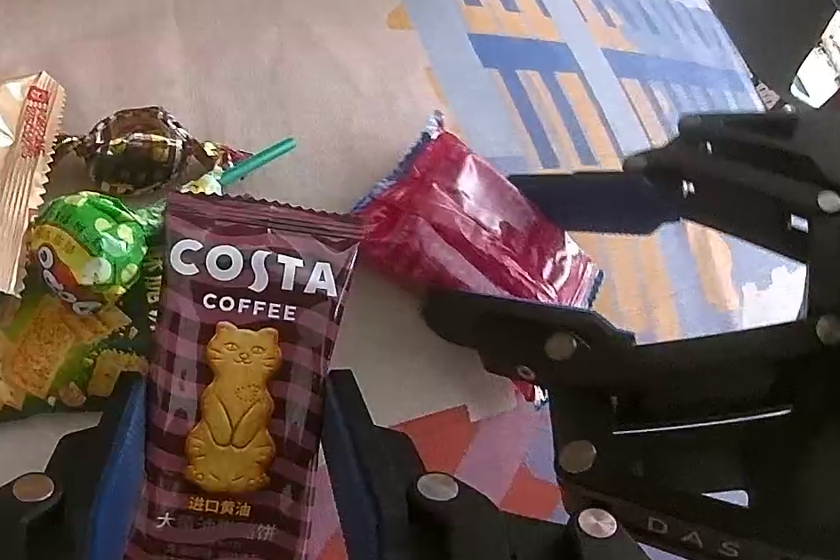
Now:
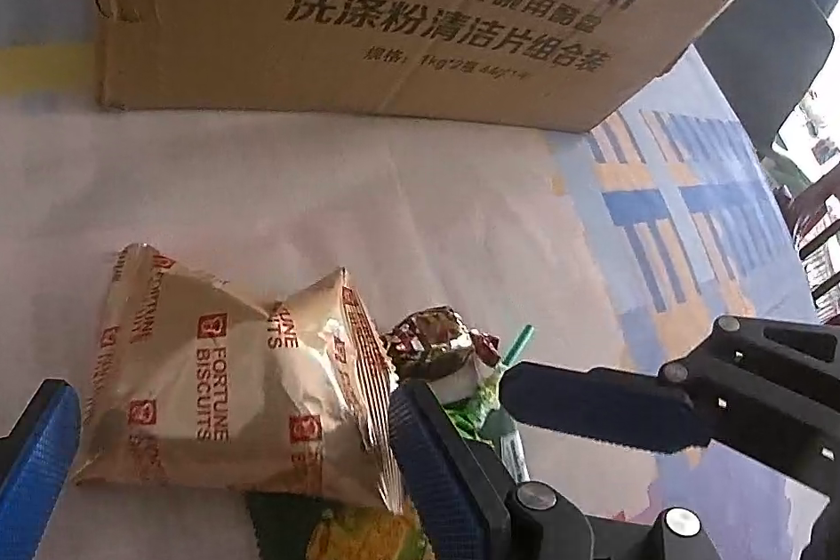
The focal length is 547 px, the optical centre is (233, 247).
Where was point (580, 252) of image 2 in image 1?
[418, 85]
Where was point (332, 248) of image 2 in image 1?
[70, 71]
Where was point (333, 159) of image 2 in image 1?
out of view
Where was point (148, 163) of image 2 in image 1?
out of view
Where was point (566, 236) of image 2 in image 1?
[398, 68]
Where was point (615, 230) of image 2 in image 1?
[483, 71]
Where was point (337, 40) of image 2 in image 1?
out of view
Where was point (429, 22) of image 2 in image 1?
out of view
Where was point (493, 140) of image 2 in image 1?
out of view
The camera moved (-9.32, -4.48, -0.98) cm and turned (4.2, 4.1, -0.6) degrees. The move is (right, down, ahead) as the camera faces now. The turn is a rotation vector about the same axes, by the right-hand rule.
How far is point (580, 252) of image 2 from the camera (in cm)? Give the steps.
Match in image 1: (418, 85)
Lens distortion: too large to triangulate
Estimated depth: about 19.7 cm
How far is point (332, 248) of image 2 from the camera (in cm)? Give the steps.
Match in image 1: (70, 71)
Lens distortion: too large to triangulate
Estimated depth: about 17.2 cm
